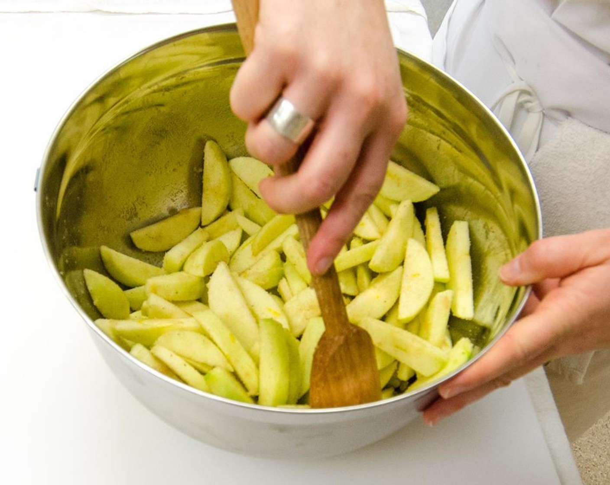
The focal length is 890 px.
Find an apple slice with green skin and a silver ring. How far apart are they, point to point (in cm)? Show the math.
Apple slice with green skin: pixel (460, 269), depth ≈ 58.6 cm
Silver ring: pixel (290, 121), depth ≈ 40.2 cm
Gap in the image plane ≈ 13.2 cm
Depth gap = 58.6 - 40.2 = 18.4 cm
Total distance = sqrt(gap in the image plane^2 + depth gap^2) = sqrt(13.2^2 + 18.4^2) = 22.6 cm
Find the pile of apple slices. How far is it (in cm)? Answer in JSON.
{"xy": [270, 293], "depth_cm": 61.2}
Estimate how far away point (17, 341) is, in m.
0.572
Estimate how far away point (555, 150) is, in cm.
58.9
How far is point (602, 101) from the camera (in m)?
0.562
